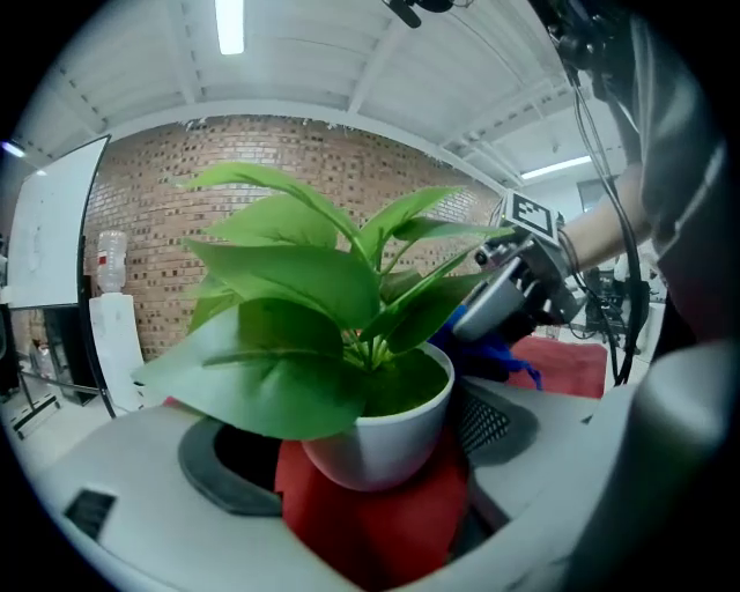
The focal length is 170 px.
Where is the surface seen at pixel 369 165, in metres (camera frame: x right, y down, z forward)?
(-0.039, -1.433, 1.743)

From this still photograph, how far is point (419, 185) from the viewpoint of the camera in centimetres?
205.6

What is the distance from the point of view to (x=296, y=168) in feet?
4.643

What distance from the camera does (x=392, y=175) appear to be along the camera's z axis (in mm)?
1876

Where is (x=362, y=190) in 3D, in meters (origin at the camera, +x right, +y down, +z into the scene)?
(-0.110, -1.085, 1.713)

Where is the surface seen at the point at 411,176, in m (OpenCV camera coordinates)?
(0.490, -1.492, 1.997)

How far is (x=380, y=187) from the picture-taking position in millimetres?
1809

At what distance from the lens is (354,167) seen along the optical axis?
65.60 inches

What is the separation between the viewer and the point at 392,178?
73.90 inches

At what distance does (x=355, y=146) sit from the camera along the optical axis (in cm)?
166.6

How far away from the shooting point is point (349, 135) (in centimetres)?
163.1

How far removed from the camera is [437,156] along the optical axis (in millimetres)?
2201
